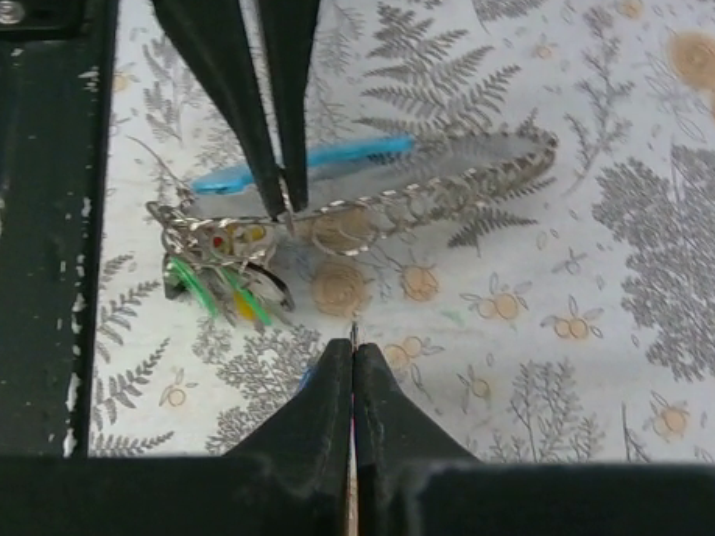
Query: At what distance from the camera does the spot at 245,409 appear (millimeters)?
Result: About 273 millimeters from the camera.
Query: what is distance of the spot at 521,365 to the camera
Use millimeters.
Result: It's 287 millimeters away.
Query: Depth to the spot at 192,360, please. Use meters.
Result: Somewhere near 0.28 meters.
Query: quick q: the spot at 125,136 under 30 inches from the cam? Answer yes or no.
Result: Yes
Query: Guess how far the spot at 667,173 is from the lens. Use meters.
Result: It's 0.33 meters away.
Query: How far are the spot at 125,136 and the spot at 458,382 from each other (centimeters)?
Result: Best guess: 21 centimeters.
